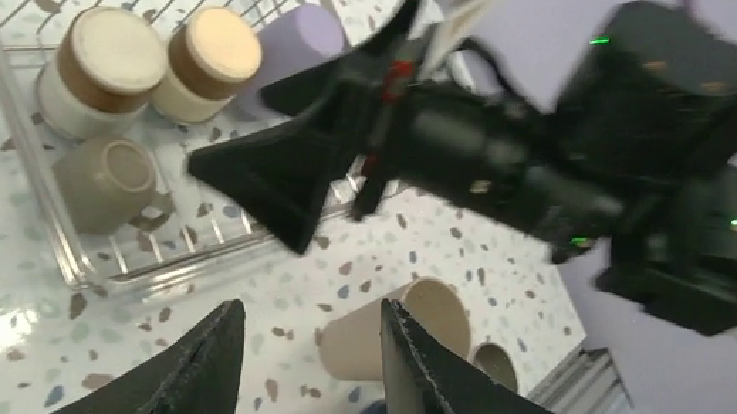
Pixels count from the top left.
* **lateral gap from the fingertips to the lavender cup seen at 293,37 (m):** left: 0.033
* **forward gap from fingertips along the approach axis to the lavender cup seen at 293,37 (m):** 0.345
